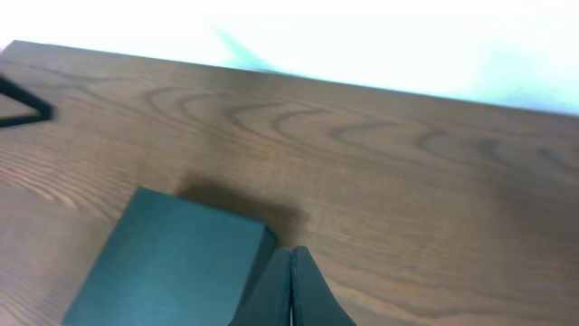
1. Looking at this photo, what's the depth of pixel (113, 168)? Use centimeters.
54.3
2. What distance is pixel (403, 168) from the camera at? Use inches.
17.6
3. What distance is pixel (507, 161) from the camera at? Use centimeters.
42.5
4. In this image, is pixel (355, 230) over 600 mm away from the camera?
No.
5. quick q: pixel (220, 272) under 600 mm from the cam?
Yes.
